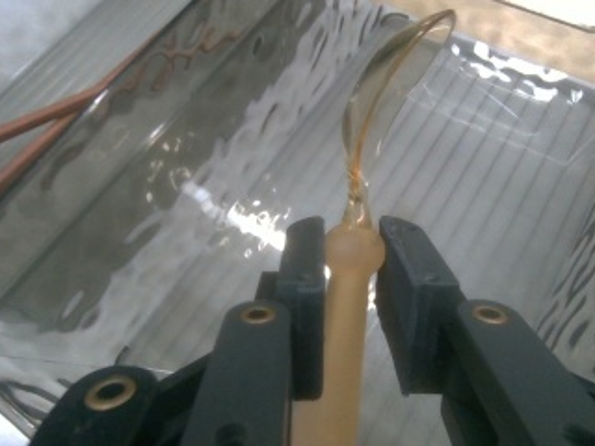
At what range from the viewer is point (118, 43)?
26.8 centimetres

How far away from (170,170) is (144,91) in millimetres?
33

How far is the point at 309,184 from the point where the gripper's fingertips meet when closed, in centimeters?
10.1

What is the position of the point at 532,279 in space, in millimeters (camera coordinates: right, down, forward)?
(107, 26, 178)

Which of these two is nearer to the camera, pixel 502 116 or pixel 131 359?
pixel 131 359

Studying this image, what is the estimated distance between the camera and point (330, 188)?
0.207 metres

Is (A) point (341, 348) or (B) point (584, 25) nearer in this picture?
(A) point (341, 348)

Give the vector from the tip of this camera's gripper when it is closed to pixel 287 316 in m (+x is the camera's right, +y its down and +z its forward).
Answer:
(-0.016, 0.009, -0.043)

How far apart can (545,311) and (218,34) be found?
0.186 m

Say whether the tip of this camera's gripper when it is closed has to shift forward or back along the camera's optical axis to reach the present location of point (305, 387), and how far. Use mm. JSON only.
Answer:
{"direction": "back", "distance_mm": 40}

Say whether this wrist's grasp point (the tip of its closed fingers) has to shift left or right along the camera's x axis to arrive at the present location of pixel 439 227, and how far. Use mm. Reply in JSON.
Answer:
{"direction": "right", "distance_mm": 55}

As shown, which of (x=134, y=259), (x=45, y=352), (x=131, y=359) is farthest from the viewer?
(x=131, y=359)

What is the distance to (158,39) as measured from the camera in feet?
0.517

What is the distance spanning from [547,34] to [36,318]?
260mm

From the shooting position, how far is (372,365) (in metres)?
0.171

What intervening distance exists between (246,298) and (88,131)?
0.095m

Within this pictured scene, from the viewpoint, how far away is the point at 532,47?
213 millimetres

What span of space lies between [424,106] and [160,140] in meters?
0.145

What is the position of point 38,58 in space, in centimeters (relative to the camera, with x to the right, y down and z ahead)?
(-16.9, -10.7, 26.9)

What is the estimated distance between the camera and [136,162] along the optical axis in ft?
0.459

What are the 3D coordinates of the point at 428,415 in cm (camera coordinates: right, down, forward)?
(5.3, 7.8, 16.2)

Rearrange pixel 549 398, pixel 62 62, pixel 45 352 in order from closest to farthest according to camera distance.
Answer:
pixel 549 398
pixel 45 352
pixel 62 62

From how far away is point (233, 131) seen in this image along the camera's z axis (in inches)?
7.04

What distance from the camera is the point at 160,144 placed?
145mm

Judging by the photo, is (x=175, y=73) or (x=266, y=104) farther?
(x=266, y=104)

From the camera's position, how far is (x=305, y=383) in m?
0.072

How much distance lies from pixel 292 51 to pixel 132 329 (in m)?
0.148
